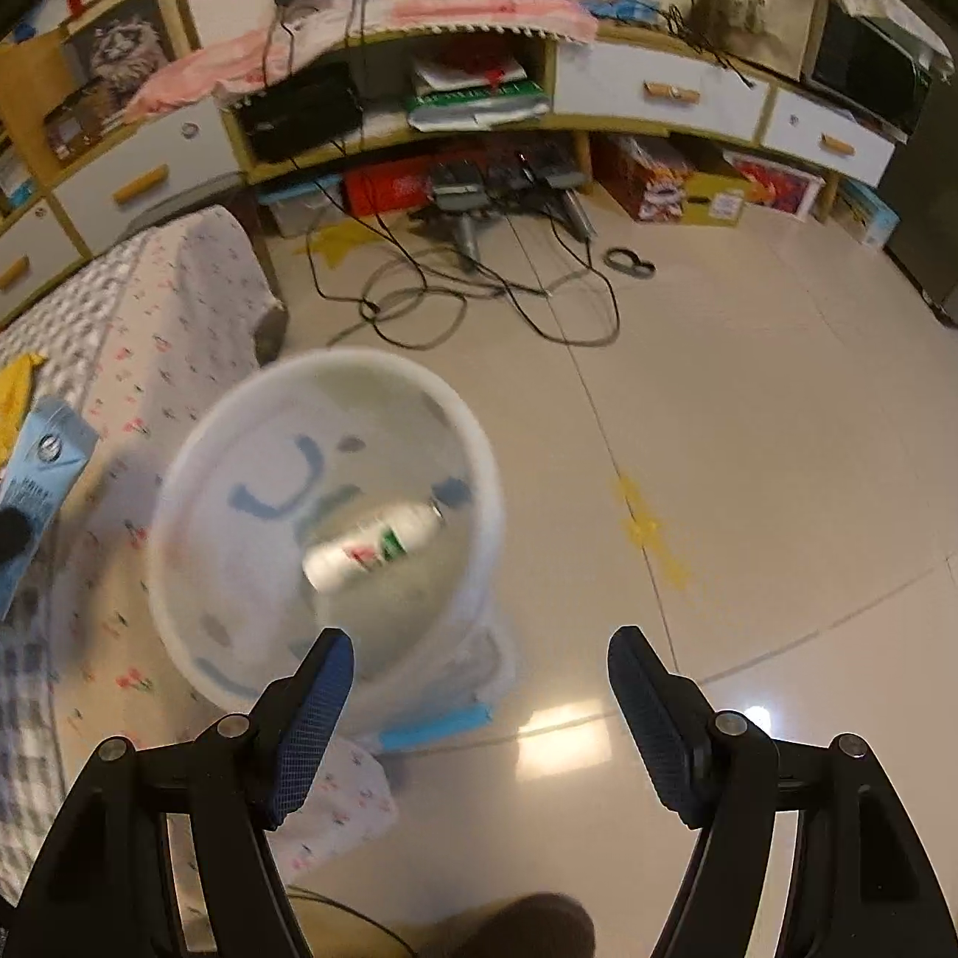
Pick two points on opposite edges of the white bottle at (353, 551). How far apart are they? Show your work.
Real span ≈ 11.2 cm
Opposite edges: (306, 575), (438, 509)
Apparent span = sqrt((438 - 306)^2 + (575 - 509)^2) = 148 px
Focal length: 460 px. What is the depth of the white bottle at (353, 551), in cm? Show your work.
Distance = focal length * real span / apparent span = 460 * 11.2 / 148 = 34.8 cm
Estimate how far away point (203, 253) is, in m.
0.326
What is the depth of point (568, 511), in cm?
50.7
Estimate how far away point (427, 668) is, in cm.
16.0
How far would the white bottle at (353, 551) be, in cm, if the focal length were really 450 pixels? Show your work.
Distance = focal length * real span / apparent span = 450 * 11.2 / 148 = 34.1 cm
